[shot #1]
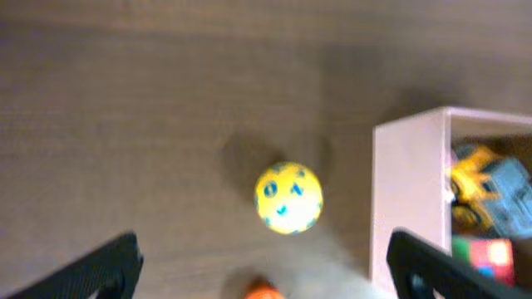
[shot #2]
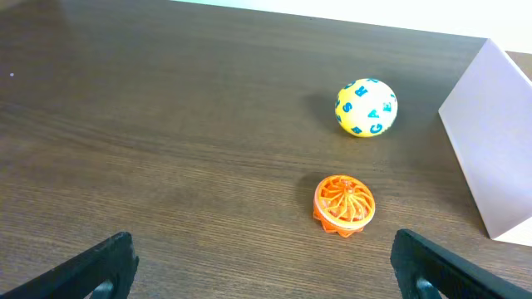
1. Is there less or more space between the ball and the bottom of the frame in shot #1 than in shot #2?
less
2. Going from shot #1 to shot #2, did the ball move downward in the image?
no
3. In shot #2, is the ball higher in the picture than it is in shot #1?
yes
